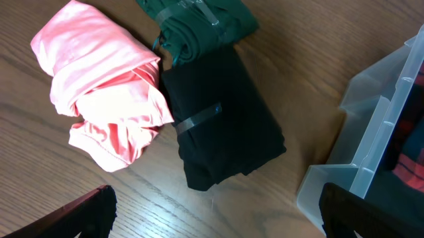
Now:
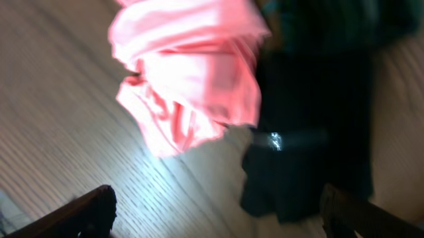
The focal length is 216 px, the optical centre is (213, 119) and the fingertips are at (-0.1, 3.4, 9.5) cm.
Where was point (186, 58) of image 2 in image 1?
[106, 90]
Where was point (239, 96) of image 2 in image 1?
[152, 104]
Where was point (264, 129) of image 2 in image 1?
[179, 120]
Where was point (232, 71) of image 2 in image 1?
[142, 89]
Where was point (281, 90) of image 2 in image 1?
[178, 89]
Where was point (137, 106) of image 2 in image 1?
[85, 141]
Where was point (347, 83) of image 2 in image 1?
[221, 69]
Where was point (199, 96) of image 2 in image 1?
[124, 113]
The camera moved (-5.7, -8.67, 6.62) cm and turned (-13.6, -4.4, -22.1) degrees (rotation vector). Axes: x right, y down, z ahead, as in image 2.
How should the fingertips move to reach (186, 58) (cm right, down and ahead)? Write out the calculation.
Match in image 1: (106, 90)
Lens distortion: small
Without the rotation = (106, 90) rotated by (13.6, 4.4, 22.1) degrees = (147, 0)
Parallax in y = 0 - 58 = -58 px
Pixels from centre = 0 - 119 = -119 px
Depth = (focal length × move down - pixels from centre × move ahead) / parallax = (216 × (-8.67) - (-119) × 6.62) / (-58) = (-1872.72 - (-787.78)) / (-58) = -1084.94 / (-58) = 18.7 cm
Right of the camera = (x - centre x) × depth / focal length = (186 - 213) × 18.7 / 216 = -2.3 cm
Down from the camera = (y - centre y) × depth / focal length = (58 - 119) × 18.7 / 216 = -5.3 cm
From the fingertips = (right, down, depth) - fingertips = (-2.3, -5.3, 18.7) - (-0.1, 3.4, 9.5) = (-2.2, -8.7, 9.2) cm
Between the fingers? no
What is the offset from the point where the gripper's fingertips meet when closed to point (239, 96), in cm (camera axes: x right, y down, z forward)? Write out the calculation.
Match in image 1: (152, 104)
Lens distortion: small
Without the rotation = (152, 104) rotated by (13.6, 4.4, 22.1) degrees = (187, 33)
Parallax in y = 33 - 96 = -63 px
Pixels from centre = 33 - 119 = -86 px
Depth = (focal length × move down - pixels from centre × move ahead) / parallax = (216 × (-8.67) - (-86) × 6.62) / (-63) = (-1872.72 - (-569.32)) / (-63) = -1303.4 / (-63) = 20.7 cm
Right of the camera = (x - centre x) × depth / focal length = (239 - 213) × 20.7 / 216 = 2.5 cm
Down from the camera = (y - centre y) × depth / focal length = (96 - 119) × 20.7 / 216 = -2.2 cm
From the fingertips = (right, down, depth) - fingertips = (2.5, -2.2, 20.7) - (-0.1, 3.4, 9.5) = (2.6, -5.6, 11.2) cm
Between the fingers? no
